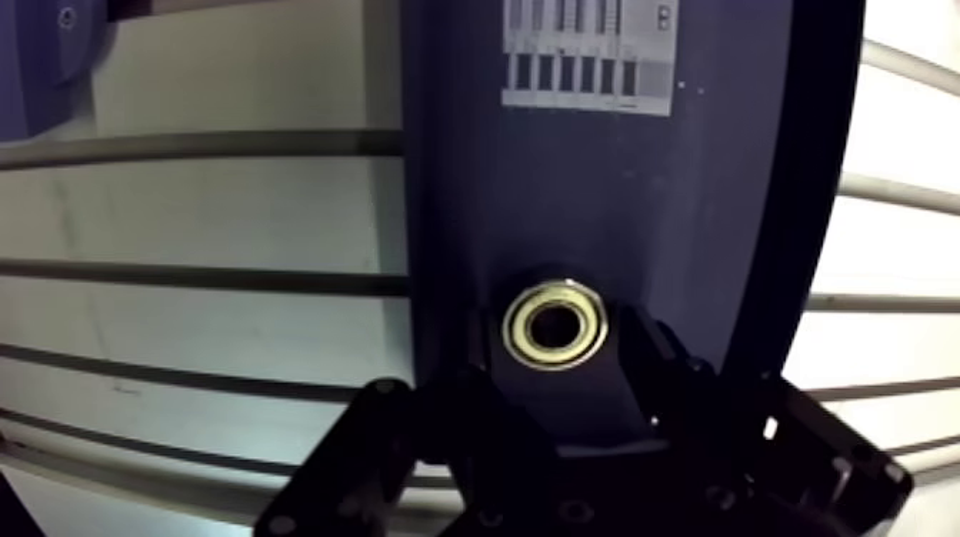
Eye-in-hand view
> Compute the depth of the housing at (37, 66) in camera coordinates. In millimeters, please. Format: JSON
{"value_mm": 130}
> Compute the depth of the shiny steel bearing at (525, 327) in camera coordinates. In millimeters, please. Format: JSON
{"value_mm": 173}
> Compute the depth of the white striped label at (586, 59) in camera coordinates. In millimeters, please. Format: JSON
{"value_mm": 143}
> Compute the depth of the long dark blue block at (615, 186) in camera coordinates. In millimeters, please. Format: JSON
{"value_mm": 161}
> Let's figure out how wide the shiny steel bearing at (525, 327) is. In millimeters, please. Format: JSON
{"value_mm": 33}
